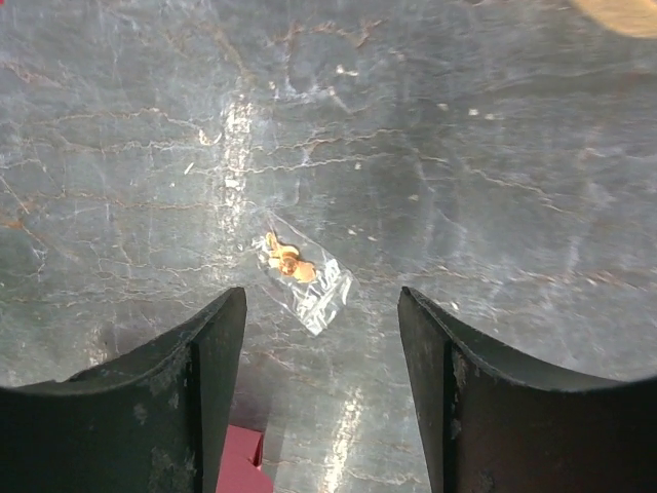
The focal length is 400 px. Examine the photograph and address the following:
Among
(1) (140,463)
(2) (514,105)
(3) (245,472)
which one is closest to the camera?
(1) (140,463)

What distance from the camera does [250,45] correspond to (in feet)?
0.573

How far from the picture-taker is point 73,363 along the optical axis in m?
0.261

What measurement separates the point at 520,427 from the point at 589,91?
0.162m

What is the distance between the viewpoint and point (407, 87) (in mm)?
173

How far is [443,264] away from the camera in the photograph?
0.201 metres

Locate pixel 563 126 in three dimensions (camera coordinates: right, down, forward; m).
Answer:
(0.101, -0.052, 0.171)

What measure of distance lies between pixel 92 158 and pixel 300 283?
0.125 metres

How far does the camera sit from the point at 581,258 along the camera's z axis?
191mm

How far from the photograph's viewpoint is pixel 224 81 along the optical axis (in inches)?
7.17

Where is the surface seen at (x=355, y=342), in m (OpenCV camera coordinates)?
(0.016, 0.054, 0.225)

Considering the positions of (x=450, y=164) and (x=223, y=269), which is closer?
(x=450, y=164)

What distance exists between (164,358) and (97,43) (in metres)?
0.170

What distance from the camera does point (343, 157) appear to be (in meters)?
0.188

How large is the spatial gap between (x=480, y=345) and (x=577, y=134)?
0.130 metres

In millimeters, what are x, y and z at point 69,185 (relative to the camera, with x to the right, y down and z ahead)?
(-138, -33, 212)

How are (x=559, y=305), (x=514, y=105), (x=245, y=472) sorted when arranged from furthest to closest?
(x=245, y=472)
(x=559, y=305)
(x=514, y=105)

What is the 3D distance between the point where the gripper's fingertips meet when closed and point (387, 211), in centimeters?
6.6

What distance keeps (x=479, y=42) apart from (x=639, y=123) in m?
0.075

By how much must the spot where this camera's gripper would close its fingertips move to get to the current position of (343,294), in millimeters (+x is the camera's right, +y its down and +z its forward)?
(11, 7, 66)

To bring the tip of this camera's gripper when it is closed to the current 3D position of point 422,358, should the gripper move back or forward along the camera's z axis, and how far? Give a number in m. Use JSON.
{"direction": "back", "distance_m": 0.036}

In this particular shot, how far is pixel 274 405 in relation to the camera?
25.1 centimetres

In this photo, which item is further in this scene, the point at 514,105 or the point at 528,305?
the point at 528,305

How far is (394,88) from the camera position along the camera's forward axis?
0.174m

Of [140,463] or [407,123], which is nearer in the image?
[140,463]

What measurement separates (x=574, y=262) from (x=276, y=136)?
6.10 inches

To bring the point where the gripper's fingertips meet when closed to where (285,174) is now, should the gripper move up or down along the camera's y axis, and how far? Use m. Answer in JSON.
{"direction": "up", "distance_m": 0.054}
